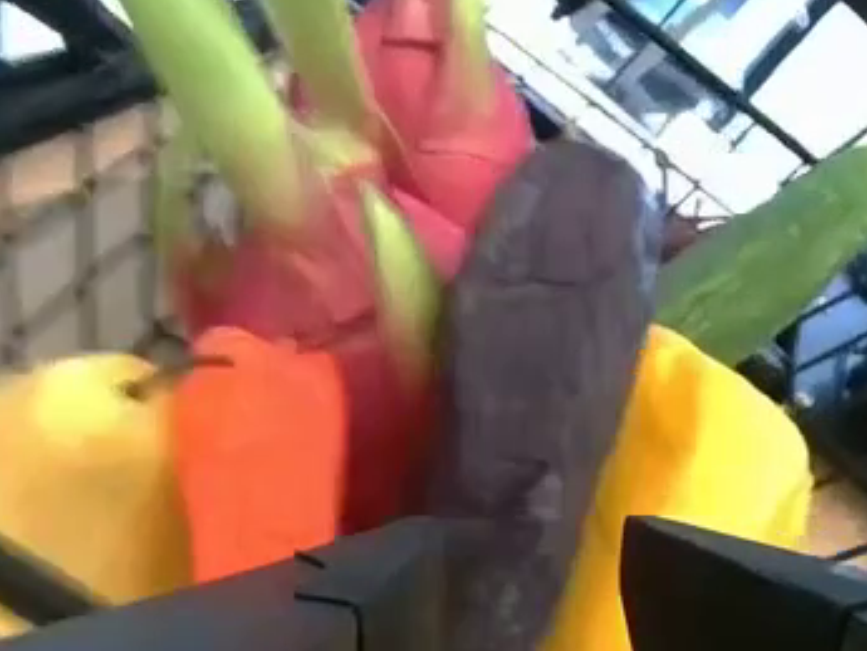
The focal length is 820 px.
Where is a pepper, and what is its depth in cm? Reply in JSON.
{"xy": [257, 403], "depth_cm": 15.9}
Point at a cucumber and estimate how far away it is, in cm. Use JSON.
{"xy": [737, 287], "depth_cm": 25.8}
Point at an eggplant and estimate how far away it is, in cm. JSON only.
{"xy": [546, 307], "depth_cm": 16.3}
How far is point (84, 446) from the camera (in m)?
0.158
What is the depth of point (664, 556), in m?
0.091
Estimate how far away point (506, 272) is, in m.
0.163
